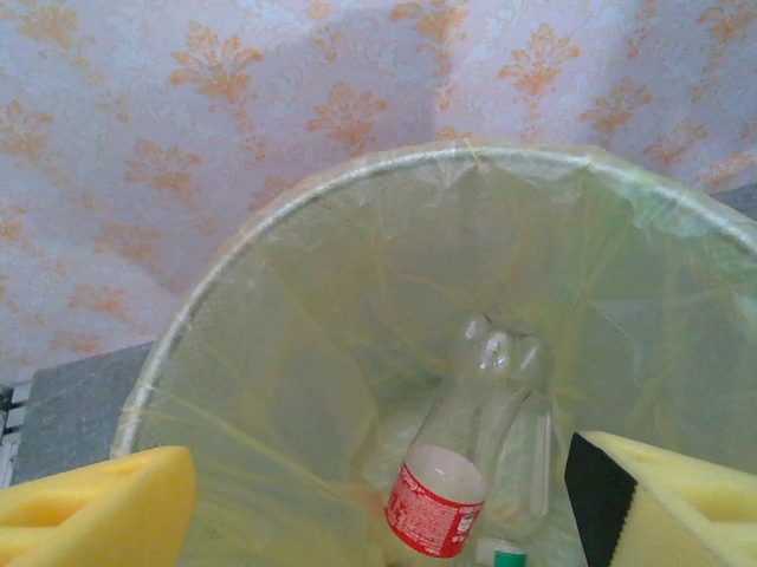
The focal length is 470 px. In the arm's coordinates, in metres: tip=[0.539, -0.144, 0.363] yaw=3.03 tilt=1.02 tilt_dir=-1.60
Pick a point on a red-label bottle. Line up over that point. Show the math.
Red-label bottle: pixel (440, 502)
Where the gripper would land: (434, 542)
Gap right in the picture: about 0.005 m
Gap up in the picture: about 0.024 m
Picture right, in the arm's axes = (cos(yaw), sin(yaw)) = (cos(3.03), sin(3.03)) = (-0.994, 0.111)
Picture up, in the arm's axes = (-sin(yaw), cos(yaw)) = (-0.111, -0.994)
Move = gap right * picture right + gap up * picture up = 0.005 * (-0.994, 0.111) + 0.024 * (-0.111, -0.994) = (-0.008, -0.023) m
Target = tip + move = (0.539, -0.144) + (-0.008, -0.023) = (0.531, -0.167) m
Distance to move = sqrt((-0.008)^2 + (-0.023)^2) = 0.024 m
Lined up already (within 0.02 m)? 0.024 >= 0.02, so no
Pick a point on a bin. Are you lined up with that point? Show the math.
Bin: pixel (272, 354)
Where the gripper would land: (434, 542)
Gap right in the picture: about -0.074 m
Gap up in the picture: about 0.080 m
Picture right, in the arm's axes = (cos(yaw), sin(yaw)) = (cos(3.03), sin(3.03)) = (-0.994, 0.111)
Picture up, in the arm's axes = (-sin(yaw), cos(yaw)) = (-0.111, -0.994)
Move = gap right * picture right + gap up * picture up = -0.074 * (-0.994, 0.111) + 0.080 * (-0.111, -0.994) = (0.065, -0.088) m
Target = tip + move = (0.539, -0.144) + (0.065, -0.088) = (0.604, -0.232) m
Distance to move = sqrt(0.065^2 + (-0.088)^2) = 0.109 m
Lined up (within 0.02 m)? 0.109 >= 0.02, so no
